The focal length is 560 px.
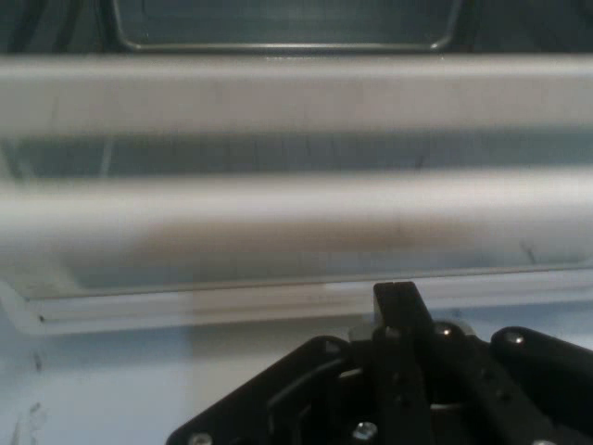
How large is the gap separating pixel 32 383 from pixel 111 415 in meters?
0.062

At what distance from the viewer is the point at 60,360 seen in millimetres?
401

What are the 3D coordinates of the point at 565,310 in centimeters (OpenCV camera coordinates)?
(21.0, 6.9, 44.2)

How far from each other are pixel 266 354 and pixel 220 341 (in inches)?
1.40

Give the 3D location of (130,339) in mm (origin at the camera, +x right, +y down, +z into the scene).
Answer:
(-123, 87, 416)

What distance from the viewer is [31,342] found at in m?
0.411

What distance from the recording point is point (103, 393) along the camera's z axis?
1.263ft

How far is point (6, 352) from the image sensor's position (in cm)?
40.4

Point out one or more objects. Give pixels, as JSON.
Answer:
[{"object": "blurred handle bar", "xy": [277, 218]}]

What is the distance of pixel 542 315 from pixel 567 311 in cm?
2.3

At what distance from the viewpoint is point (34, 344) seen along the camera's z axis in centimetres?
41.0

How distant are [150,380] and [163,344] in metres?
0.029

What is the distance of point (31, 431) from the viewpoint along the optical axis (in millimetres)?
365

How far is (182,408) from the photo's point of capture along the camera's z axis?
1.252ft

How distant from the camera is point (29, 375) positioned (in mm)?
392
